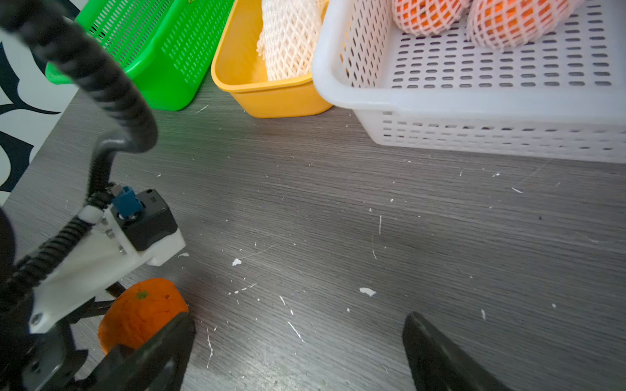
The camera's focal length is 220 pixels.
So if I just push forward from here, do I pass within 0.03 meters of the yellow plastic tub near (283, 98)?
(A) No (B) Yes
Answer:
(A)
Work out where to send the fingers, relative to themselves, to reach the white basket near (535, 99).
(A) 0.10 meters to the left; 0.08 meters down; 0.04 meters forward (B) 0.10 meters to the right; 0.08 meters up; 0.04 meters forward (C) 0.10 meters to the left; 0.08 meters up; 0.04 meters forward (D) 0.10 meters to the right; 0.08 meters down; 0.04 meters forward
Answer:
(B)
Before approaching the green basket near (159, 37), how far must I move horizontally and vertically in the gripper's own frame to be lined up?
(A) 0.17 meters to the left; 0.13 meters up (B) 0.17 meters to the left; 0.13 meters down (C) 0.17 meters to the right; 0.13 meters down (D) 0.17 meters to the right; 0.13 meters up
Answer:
(A)
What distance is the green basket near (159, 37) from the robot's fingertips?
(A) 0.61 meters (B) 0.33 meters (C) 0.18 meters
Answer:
(B)
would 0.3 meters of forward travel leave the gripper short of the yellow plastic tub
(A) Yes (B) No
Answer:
(B)
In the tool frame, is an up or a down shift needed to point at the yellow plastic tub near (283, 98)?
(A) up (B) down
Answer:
(A)
